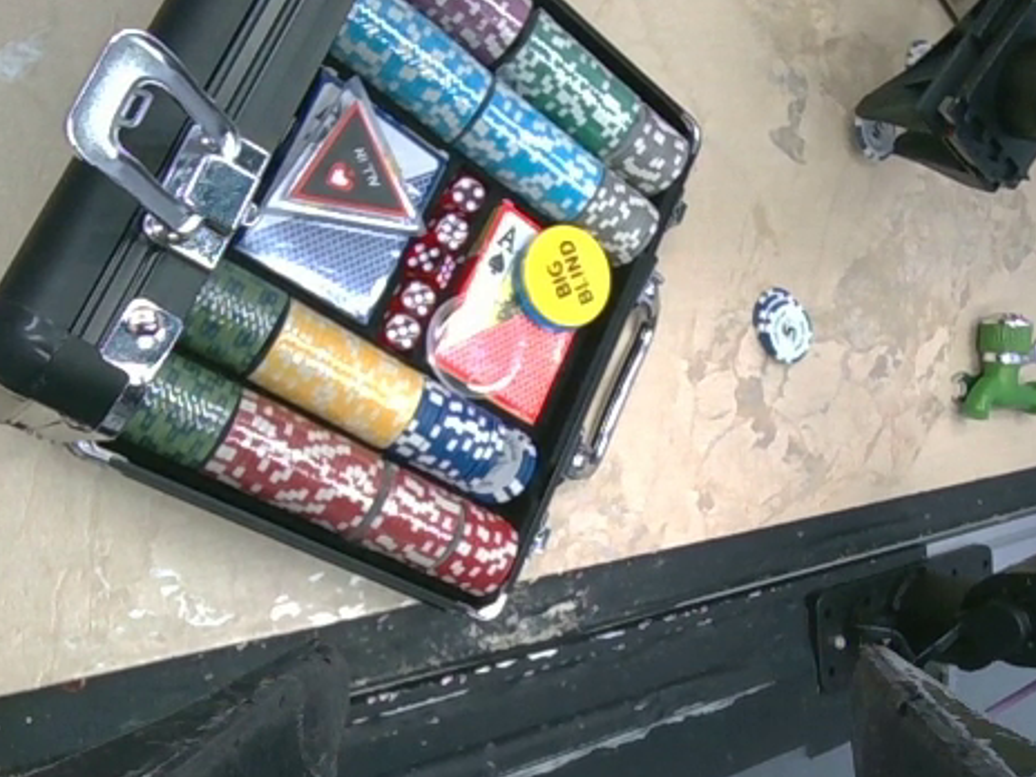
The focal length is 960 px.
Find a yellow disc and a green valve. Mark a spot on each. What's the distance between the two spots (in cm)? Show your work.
Yellow disc: at (561, 275), depth ≈ 48.0 cm
Green valve: at (1014, 349), depth ≈ 74.3 cm
Offset in the image plane ≈ 32.7 cm
Depth offset = 74.3 - 48.0 = 26.3 cm
Total distance = √(offset in the image plane² + depth offset²) = √(32.7² + 26.3²) = 42.0 cm
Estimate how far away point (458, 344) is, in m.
0.46
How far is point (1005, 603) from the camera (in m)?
0.59
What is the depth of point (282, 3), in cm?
19.5
